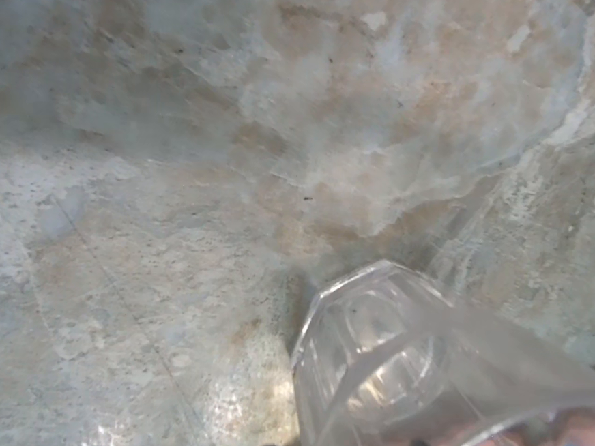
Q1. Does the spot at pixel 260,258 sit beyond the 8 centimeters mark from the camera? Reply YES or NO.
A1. YES.

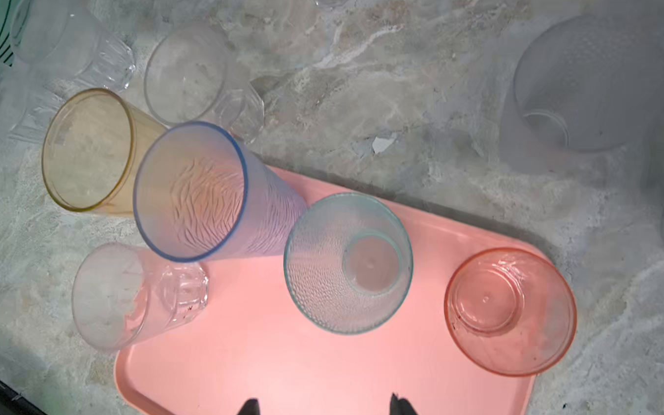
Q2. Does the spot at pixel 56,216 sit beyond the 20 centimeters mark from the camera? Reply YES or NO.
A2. YES.

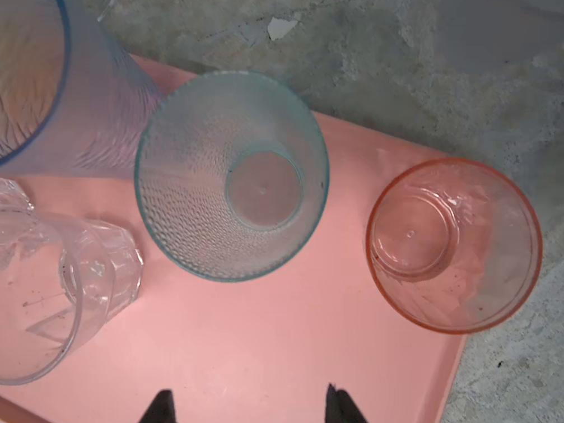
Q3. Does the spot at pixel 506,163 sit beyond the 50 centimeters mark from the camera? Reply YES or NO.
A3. NO.

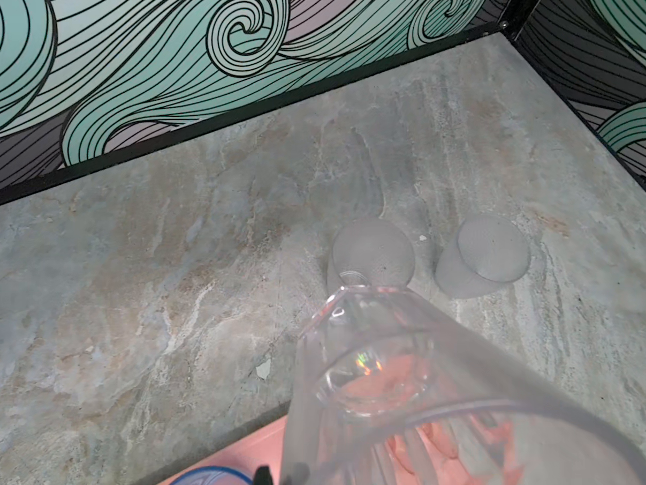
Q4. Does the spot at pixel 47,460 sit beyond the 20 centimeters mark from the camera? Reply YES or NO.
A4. YES.

